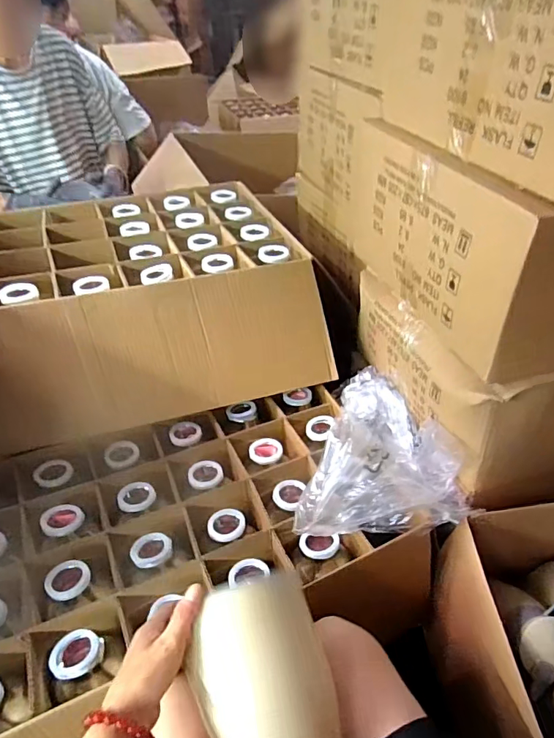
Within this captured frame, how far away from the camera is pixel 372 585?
773mm

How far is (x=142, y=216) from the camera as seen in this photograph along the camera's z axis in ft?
3.86

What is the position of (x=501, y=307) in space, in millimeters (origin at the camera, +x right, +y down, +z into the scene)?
(266, -67, 592)

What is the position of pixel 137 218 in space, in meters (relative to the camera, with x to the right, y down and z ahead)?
(-0.280, -0.290, 1.174)

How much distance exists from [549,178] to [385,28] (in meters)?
0.47

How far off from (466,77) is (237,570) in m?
0.68

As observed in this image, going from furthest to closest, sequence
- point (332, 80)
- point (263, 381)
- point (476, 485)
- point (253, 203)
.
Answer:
point (253, 203)
point (332, 80)
point (263, 381)
point (476, 485)

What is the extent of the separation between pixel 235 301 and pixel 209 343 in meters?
0.09

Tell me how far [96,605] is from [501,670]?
0.54 meters

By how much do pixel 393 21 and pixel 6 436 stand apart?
852mm

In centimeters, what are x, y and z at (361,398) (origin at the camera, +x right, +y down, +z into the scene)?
(15.6, 6.1, 90.1)

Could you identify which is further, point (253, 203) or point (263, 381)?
point (253, 203)

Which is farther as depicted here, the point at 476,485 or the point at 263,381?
the point at 263,381

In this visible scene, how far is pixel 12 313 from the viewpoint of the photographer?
835mm

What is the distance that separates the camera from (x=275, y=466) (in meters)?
0.84

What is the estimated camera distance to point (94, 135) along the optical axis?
5.132 ft

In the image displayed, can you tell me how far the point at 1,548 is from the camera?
27.93 inches

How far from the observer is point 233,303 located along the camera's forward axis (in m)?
0.93

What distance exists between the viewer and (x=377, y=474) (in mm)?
739

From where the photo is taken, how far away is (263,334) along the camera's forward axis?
3.092ft

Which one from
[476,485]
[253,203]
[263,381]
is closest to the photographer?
[476,485]

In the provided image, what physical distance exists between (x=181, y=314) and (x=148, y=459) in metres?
0.25

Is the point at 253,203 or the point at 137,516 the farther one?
the point at 253,203
